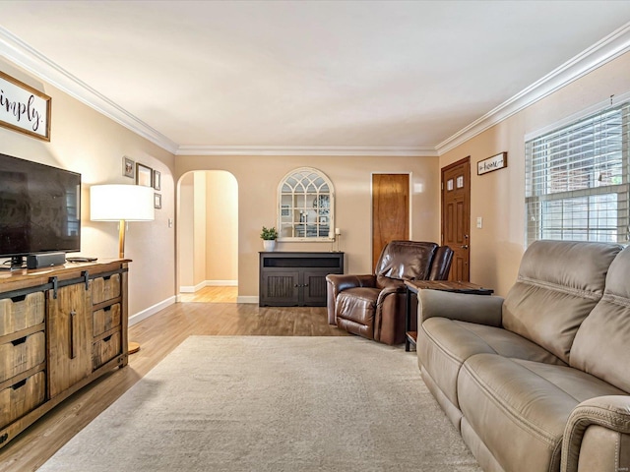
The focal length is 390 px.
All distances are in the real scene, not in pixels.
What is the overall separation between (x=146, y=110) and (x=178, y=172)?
1.85m

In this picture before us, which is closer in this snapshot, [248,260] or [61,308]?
[61,308]

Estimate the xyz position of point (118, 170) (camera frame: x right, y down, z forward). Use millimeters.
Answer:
(-2046, -682, 4027)

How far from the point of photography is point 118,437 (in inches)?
77.3

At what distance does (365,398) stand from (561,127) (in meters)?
2.57

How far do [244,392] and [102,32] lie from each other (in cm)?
242

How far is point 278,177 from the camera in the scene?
5.77m

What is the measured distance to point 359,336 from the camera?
3893mm

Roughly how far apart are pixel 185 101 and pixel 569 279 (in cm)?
341

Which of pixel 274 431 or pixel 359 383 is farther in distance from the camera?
pixel 359 383

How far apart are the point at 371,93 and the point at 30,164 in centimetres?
263

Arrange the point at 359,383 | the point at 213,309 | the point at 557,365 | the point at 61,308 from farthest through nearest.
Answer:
the point at 213,309 → the point at 359,383 → the point at 61,308 → the point at 557,365

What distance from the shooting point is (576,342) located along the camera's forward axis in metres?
1.83

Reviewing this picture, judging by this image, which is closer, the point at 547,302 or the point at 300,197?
the point at 547,302

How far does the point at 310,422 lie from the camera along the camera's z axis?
2121 mm

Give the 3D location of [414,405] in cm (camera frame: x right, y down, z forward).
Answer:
(60, 103, 233)

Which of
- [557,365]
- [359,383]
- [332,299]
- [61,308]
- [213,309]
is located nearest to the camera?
[557,365]

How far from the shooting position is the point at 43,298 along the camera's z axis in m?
2.11

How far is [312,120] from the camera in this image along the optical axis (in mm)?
4293

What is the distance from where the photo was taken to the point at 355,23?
7.45 feet

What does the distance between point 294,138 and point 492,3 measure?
3.31 meters

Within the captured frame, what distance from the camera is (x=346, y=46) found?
2.56 m

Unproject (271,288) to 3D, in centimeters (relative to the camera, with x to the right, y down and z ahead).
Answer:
(-62, 75, 549)
